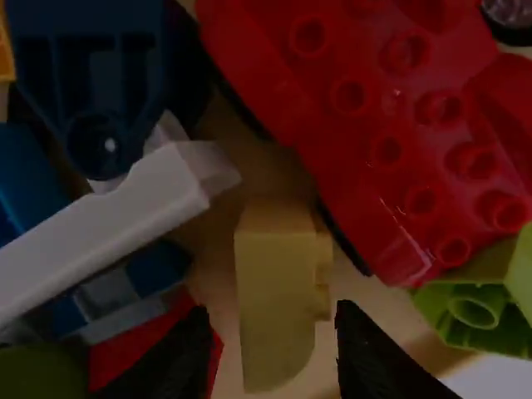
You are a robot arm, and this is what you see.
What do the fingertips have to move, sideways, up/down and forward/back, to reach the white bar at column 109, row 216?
0.035 m to the left / 0.040 m up / 0.009 m back.
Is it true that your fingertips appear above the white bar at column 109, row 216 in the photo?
No.
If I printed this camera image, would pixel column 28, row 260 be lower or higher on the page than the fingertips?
Higher.
